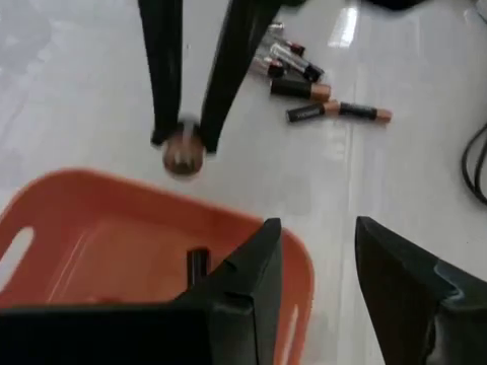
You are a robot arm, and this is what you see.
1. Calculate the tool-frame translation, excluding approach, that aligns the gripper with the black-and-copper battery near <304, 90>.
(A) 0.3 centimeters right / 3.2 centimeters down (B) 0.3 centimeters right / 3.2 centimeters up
B
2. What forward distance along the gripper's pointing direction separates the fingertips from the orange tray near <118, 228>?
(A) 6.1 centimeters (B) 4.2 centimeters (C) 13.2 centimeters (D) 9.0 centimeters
D
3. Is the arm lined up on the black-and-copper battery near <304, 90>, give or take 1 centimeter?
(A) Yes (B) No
B
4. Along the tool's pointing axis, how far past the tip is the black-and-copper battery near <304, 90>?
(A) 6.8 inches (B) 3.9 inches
A
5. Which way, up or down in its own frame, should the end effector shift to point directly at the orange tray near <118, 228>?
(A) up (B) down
B
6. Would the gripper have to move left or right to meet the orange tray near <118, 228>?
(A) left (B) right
A
